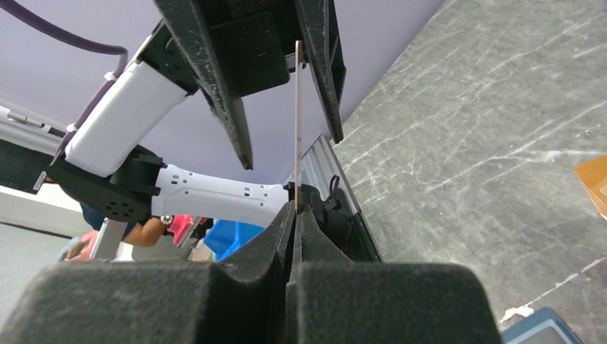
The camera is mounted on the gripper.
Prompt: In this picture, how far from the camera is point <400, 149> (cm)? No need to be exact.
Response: 56

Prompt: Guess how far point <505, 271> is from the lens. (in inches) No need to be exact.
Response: 14

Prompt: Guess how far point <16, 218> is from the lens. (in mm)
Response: 2578

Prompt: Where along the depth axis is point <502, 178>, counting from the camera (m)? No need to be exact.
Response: 0.39

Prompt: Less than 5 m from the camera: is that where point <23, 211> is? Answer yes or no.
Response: yes

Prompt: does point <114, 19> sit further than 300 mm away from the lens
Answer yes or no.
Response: yes

